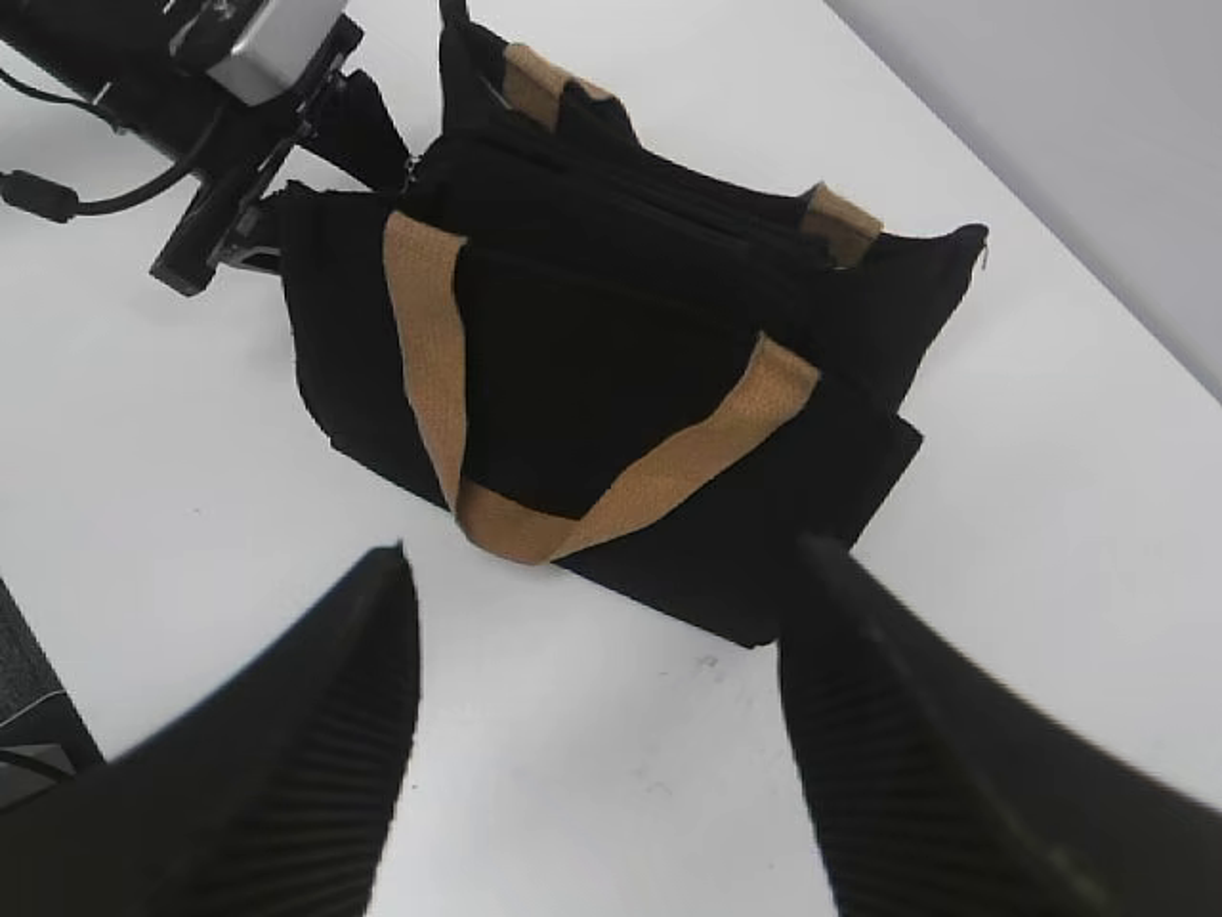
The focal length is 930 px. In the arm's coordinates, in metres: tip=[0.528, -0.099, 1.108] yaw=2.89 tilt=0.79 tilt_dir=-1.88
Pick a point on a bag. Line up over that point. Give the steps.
Bag: pixel (631, 383)
Spot straight below the gripper: (555, 732)
Error right in the picture ~ 0.023 m
Error up in the picture ~ 0.110 m
Picture right, in the arm's axes = (cos(yaw), sin(yaw)) = (cos(2.89), sin(2.89)) = (-0.969, 0.249)
Picture up, in the arm's axes = (-sin(yaw), cos(yaw)) = (-0.249, -0.969)
Move = error right * picture right + error up * picture up = 0.023 * (-0.969, 0.249) + 0.110 * (-0.249, -0.969) = (-0.050, -0.101) m
Target = tip + move = (0.528, -0.099) + (-0.050, -0.101) = (0.478, -0.200) m
Distance to move = sqrt((-0.050)**2 + (-0.101)**2) = 0.113 m
Lined up already (within 0.02 m)? 0.113 >= 0.02, so no
